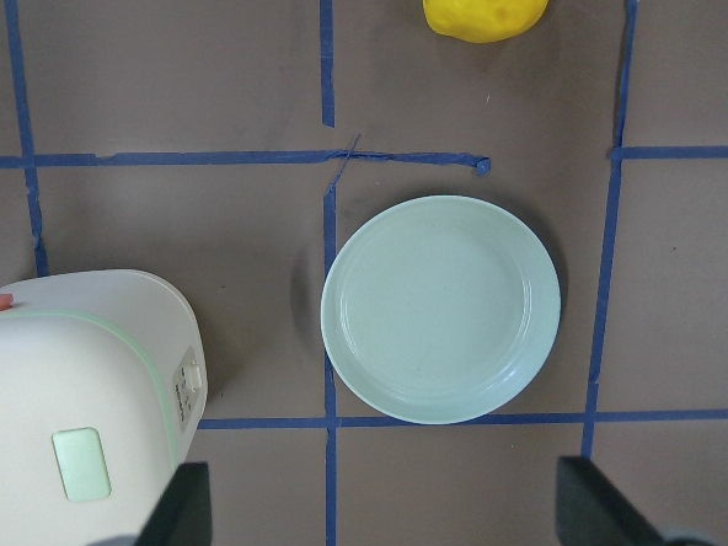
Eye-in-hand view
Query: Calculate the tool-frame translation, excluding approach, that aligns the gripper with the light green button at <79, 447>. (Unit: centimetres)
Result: Go 15.8 centimetres to the left and 5.8 centimetres down.
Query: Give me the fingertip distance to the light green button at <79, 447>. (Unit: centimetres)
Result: 23.0 centimetres, roughly.
